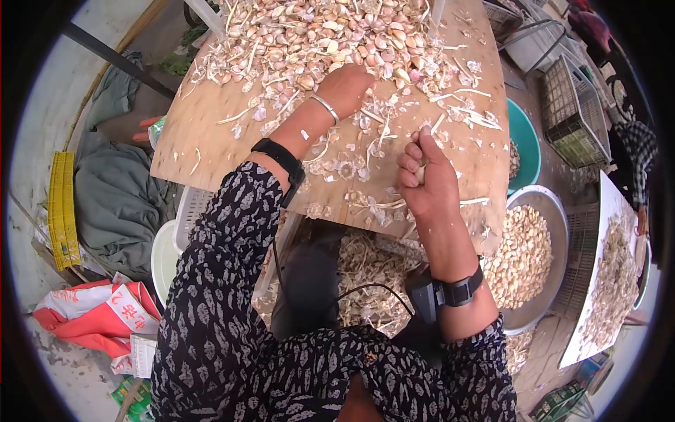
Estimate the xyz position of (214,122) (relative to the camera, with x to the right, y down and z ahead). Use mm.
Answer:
(-285, -215, 408)

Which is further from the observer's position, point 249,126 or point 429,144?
point 249,126

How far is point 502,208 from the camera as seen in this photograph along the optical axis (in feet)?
1.078

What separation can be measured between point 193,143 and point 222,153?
4.36 inches

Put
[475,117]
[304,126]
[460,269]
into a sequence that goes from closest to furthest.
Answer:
[460,269] < [304,126] < [475,117]

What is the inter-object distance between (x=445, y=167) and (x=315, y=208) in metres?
0.219

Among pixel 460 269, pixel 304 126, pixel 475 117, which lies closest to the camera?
pixel 460 269

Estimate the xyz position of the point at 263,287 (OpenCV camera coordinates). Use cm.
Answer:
(-19.2, 18.6, 51.2)

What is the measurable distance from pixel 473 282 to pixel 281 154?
0.293 m

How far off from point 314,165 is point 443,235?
0.793ft

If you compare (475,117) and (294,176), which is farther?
(475,117)

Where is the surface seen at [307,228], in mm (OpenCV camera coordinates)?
(-112, 46, 781)

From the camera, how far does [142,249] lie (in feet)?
2.352

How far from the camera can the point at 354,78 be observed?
28.5cm

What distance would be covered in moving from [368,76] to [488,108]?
270 millimetres

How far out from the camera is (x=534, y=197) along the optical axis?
65.6 centimetres

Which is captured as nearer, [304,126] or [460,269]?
[460,269]

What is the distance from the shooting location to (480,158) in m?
0.337

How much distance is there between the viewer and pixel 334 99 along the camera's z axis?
278 millimetres

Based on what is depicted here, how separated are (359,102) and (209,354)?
1.172ft

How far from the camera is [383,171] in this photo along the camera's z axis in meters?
0.358

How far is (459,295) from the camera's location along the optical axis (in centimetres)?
22.8

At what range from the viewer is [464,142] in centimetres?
34.2
